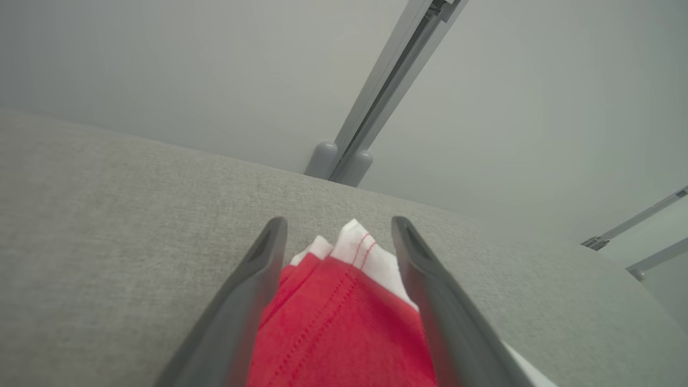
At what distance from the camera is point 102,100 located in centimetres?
34.5

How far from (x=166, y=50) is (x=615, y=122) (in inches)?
30.23

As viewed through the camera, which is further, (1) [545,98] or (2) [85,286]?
(1) [545,98]

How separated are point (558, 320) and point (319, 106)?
375mm

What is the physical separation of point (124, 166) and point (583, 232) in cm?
110.3

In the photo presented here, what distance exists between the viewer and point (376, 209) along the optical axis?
0.20m

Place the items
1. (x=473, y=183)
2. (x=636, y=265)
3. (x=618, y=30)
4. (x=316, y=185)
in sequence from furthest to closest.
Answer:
(x=636, y=265) → (x=473, y=183) → (x=618, y=30) → (x=316, y=185)

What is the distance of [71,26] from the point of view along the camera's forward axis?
0.28 metres

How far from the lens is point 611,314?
25.0 centimetres

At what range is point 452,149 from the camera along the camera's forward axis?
50.8 centimetres

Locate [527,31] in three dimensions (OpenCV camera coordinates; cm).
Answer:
(25.7, -24.6, 35.5)

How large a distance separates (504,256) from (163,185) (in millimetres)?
262

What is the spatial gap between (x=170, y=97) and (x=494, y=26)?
0.45 metres

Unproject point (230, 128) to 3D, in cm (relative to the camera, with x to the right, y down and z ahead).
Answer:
(-17.5, -12.2, 40.4)

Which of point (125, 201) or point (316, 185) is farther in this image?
point (316, 185)

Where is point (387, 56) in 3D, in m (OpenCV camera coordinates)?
(0.060, -0.210, 0.364)

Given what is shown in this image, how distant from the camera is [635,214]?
0.76m

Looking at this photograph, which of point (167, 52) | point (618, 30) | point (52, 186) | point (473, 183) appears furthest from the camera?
point (473, 183)

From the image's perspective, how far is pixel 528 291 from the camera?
0.682ft

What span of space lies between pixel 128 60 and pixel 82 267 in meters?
0.36

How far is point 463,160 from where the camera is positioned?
53.2cm

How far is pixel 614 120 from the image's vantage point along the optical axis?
48.3cm

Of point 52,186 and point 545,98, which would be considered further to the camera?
point 545,98
